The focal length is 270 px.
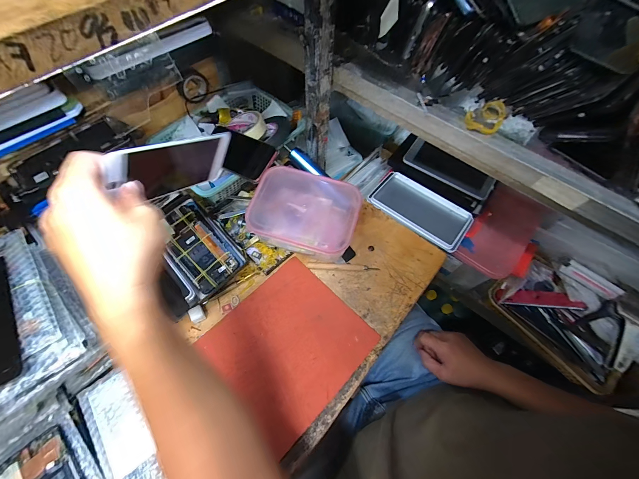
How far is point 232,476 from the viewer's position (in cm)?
23.9

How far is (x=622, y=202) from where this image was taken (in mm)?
278

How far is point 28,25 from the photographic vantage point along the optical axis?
117 mm

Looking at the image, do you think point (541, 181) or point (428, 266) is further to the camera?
point (428, 266)

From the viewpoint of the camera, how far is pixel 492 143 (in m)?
0.322

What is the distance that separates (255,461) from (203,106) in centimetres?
58.4

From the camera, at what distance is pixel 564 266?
535 millimetres

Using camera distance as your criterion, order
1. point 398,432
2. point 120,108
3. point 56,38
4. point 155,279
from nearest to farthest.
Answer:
point 56,38 → point 155,279 → point 398,432 → point 120,108

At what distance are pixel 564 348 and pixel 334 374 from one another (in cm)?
43.6

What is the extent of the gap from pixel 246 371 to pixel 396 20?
513 millimetres

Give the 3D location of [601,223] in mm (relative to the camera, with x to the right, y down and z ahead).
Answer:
(300, -17, 292)

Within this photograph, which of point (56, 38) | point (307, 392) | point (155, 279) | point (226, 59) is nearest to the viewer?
point (56, 38)

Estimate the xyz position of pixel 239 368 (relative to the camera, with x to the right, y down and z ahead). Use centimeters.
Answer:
(-11.5, 18.6, 39.7)

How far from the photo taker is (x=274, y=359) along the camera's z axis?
0.407 meters

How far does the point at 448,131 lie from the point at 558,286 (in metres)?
0.454

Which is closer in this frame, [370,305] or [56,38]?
[56,38]

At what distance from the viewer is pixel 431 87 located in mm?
373

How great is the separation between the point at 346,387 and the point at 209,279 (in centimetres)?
25.9

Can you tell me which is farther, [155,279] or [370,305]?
[370,305]

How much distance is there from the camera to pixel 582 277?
0.519 meters

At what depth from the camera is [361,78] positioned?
37.3 centimetres

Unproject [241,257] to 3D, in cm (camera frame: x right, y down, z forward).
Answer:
(-12.8, 2.9, 44.9)

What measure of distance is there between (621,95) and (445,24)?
0.190 meters
